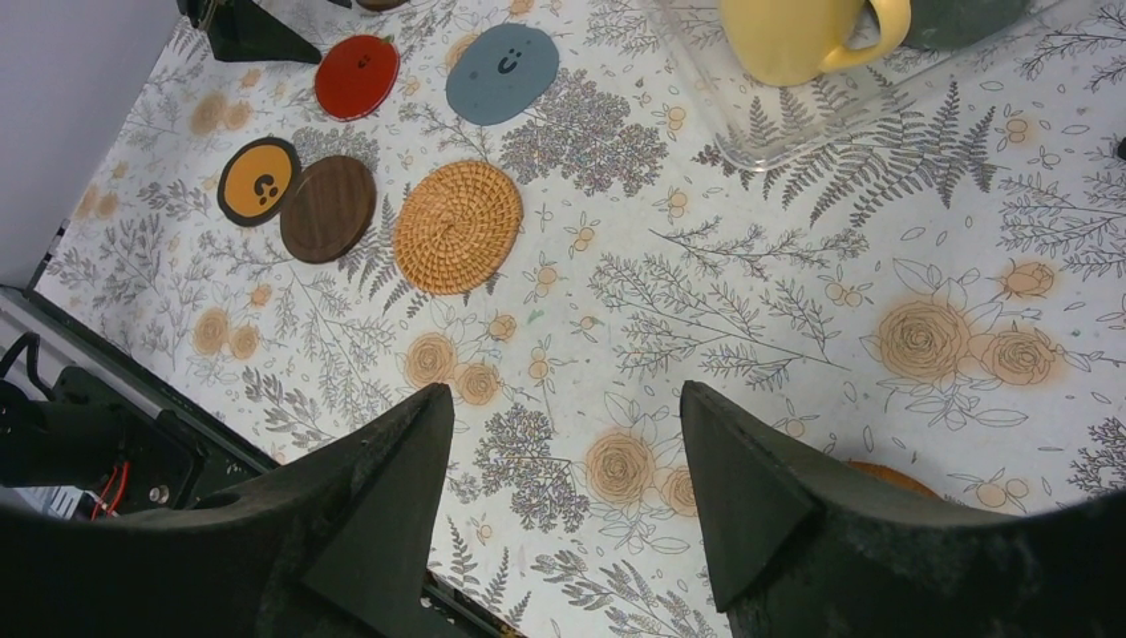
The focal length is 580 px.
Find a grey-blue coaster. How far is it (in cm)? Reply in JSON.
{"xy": [502, 76], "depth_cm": 42.2}
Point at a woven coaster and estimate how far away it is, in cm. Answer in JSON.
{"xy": [462, 209], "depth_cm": 40.0}
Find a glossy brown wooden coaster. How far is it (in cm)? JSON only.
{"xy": [329, 202], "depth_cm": 44.5}
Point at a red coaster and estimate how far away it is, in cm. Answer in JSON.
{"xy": [357, 72], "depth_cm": 47.5}
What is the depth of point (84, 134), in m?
0.606
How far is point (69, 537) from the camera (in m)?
0.040
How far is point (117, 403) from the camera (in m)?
0.468
